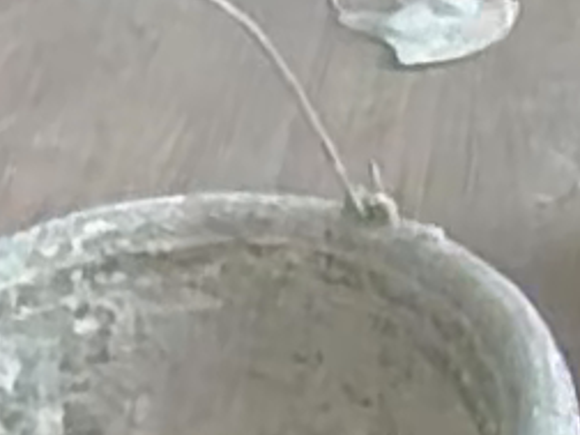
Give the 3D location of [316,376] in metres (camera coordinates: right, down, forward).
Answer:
(0.010, 0.058, 0.517)

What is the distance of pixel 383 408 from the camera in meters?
0.495

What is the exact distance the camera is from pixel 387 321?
486mm

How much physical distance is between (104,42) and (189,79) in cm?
8.7

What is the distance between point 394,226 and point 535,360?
0.295ft

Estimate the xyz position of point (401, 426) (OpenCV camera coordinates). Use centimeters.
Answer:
(3.9, 7.3, 48.9)

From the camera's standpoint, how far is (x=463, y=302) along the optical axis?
0.447 metres

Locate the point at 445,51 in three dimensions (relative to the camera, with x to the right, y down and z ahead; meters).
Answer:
(0.109, -0.117, 0.972)

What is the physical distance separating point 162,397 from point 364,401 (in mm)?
79

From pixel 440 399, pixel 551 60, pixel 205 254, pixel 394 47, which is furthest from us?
pixel 394 47

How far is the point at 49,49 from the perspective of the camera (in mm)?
1082

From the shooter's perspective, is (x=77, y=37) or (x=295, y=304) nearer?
(x=295, y=304)

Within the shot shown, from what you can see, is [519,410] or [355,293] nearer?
[519,410]

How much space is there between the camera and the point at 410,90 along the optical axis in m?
0.926

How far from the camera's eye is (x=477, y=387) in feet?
1.435

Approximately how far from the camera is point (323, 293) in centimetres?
50.2

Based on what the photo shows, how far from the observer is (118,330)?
1.713ft

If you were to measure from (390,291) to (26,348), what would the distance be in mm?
131

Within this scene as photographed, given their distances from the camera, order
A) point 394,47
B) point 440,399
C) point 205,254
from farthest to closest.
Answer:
point 394,47 → point 205,254 → point 440,399

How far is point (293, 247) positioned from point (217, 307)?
39 millimetres

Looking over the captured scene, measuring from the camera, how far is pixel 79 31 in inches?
42.41

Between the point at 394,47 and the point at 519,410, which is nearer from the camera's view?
the point at 519,410

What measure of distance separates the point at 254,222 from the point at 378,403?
0.079 m
